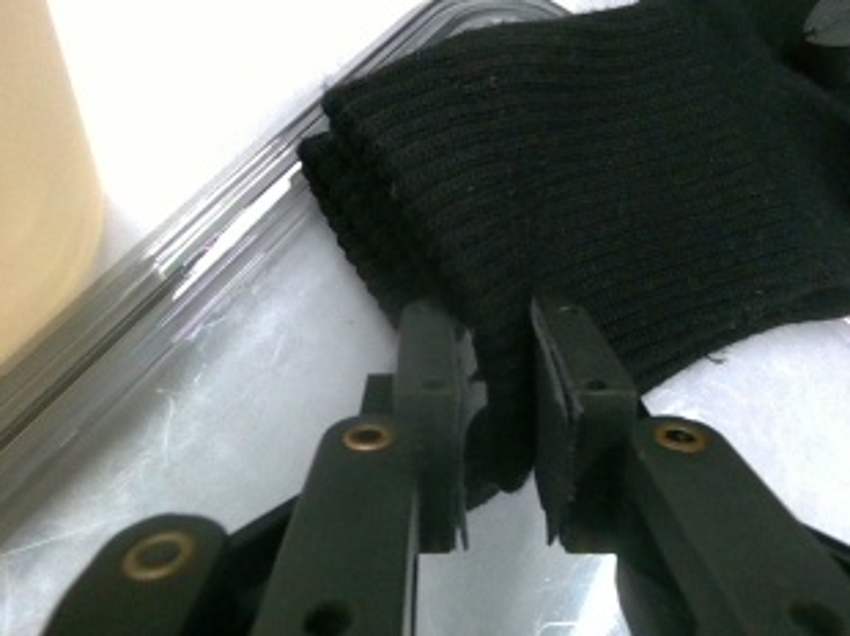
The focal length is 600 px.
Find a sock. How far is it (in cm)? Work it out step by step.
Location: (601, 160)
Endpoints: (550, 22), (710, 349)
Size in the image = sqrt((710 - 550)**2 + (349 - 22)**2) = 364 px
Actual size ~ 6.8 cm
Distance from the camera = focal length * actual size / size in the image = 600 * 6.8 / 364 = 11.2 cm
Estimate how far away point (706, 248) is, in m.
0.11
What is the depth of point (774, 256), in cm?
11.9
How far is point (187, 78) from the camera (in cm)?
11.6
